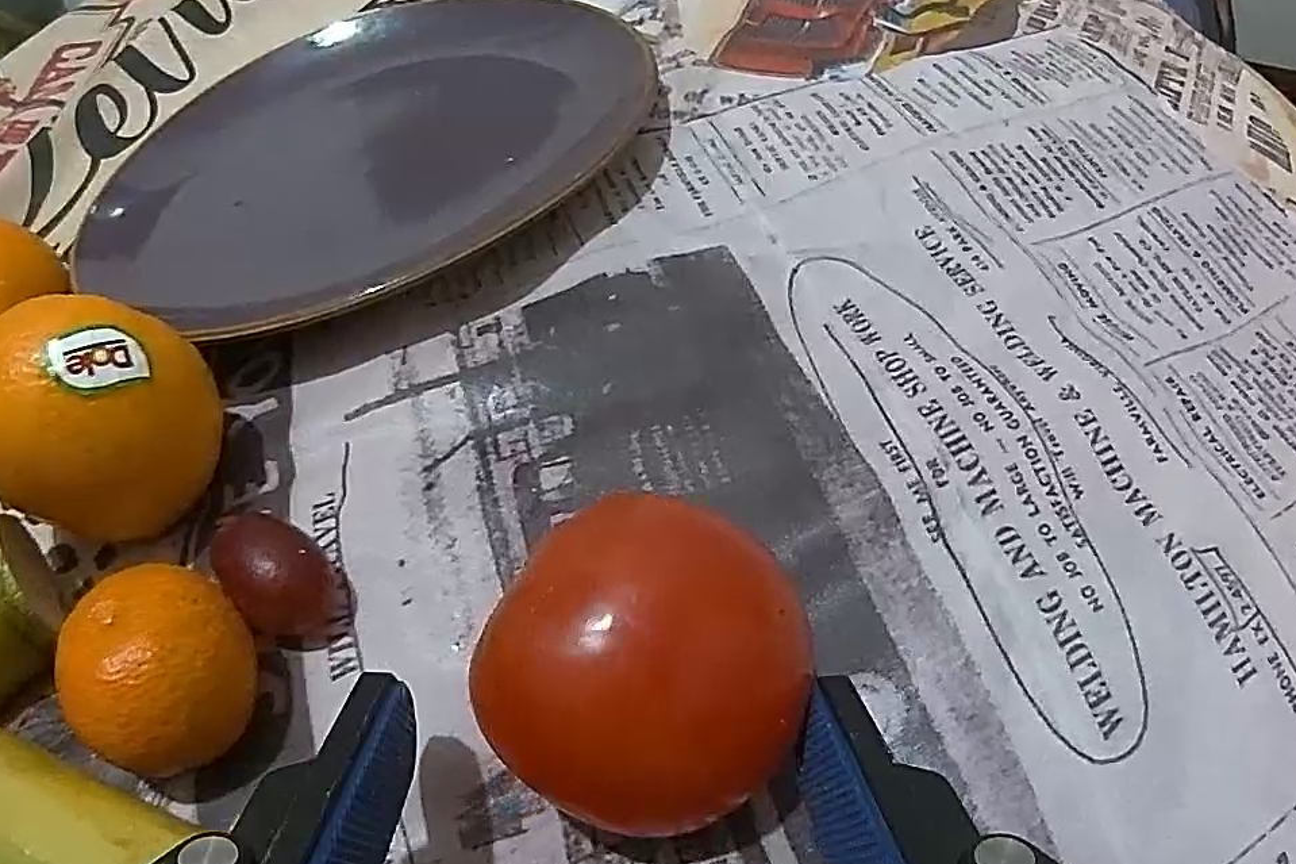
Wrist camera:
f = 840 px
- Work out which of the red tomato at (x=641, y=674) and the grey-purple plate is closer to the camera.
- The red tomato
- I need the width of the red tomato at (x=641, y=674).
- 4.2 cm
